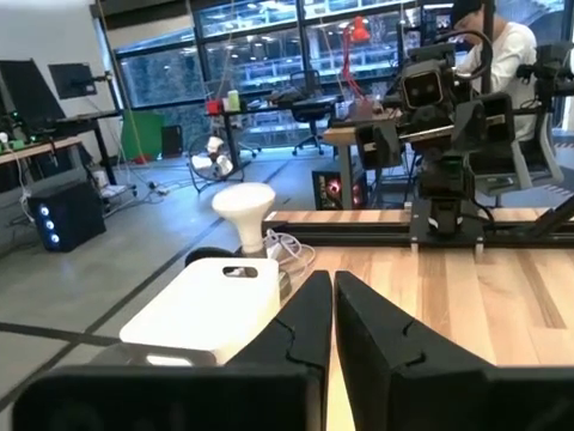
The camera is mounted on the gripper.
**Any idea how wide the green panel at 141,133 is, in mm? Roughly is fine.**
490 mm

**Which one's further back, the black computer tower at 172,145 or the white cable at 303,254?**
My answer is the black computer tower.

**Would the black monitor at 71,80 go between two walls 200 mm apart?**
no

